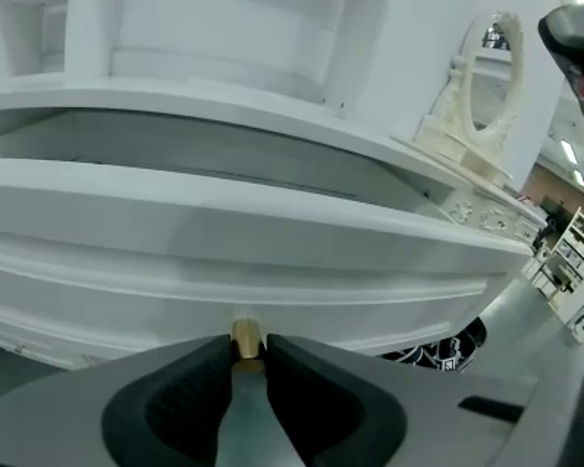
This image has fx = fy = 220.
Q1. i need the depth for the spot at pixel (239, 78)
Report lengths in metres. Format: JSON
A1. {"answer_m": 0.609}

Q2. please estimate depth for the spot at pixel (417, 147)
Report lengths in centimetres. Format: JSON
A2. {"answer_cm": 81.0}

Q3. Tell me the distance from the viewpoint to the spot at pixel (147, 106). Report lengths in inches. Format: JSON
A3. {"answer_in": 5.3}

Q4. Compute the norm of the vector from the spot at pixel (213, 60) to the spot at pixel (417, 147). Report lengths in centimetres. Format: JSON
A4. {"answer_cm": 79.2}

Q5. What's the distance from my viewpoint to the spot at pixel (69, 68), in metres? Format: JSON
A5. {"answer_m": 0.282}

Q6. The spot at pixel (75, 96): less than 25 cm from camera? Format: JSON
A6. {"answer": true}

